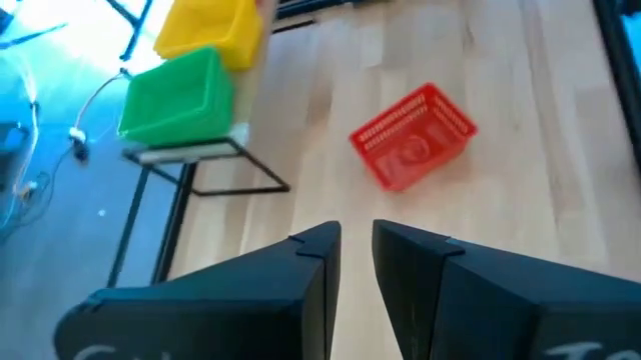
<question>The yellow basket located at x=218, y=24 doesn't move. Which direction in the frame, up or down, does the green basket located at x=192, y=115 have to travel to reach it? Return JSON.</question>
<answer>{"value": "up"}</answer>
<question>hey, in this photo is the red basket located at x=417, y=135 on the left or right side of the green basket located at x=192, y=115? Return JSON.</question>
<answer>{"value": "right"}</answer>
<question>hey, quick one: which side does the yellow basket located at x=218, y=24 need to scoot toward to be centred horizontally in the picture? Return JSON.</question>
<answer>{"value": "right"}</answer>
